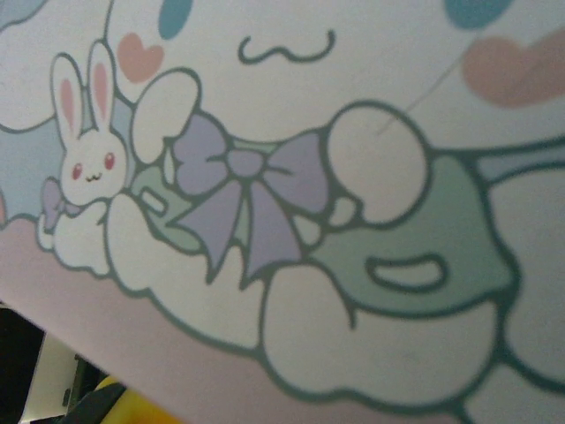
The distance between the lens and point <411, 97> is 8cm.
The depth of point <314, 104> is 9cm.
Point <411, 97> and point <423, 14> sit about 2cm from each other.
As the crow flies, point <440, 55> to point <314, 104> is 3cm.
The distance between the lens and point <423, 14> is 8cm.
